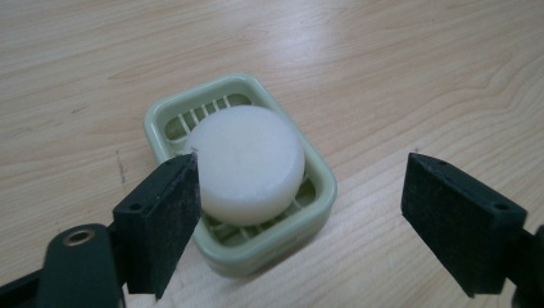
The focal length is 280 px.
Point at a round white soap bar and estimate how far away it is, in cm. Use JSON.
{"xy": [246, 161], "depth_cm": 14.3}
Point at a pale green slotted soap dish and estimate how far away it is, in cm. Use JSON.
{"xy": [321, 186], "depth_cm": 16.0}
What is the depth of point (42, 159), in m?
0.199
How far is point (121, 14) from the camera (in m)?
0.294
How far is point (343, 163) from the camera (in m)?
0.203
